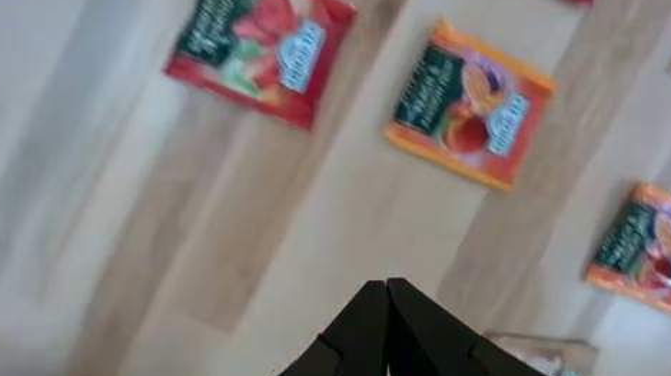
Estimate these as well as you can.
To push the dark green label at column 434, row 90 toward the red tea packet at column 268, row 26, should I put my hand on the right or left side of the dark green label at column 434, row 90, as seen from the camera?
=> right
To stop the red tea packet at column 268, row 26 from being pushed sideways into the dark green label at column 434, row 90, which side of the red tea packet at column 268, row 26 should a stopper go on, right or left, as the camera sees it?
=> right
